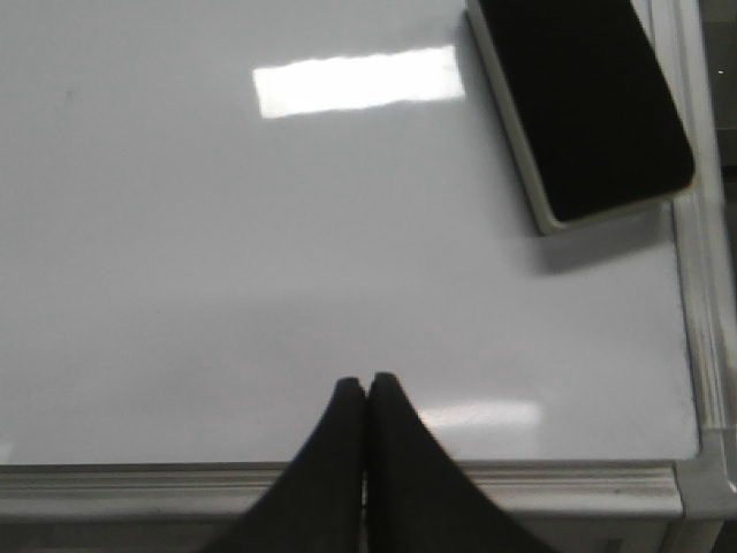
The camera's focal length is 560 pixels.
Checking: how far is the point at column 348, row 23 from my camera right now in centimetres?
Answer: approx. 24.6cm
Checking: how far is the point at column 531, row 419 from my camera right now in centimetres?
Answer: approx. 20.9cm
Checking: how far is the point at column 506, row 519 from my camera right now in centimetres?
Answer: approx. 6.8cm
Checking: how far is the point at column 6, row 182 from my camera right now in centimetres?
Answer: approx. 23.4cm
Checking: how far is the point at column 93, row 150 from my camera right now in centimetres?
Answer: approx. 23.6cm
Checking: how far is the point at column 411, row 456 from my camera right now in centimetres?
Answer: approx. 8.3cm
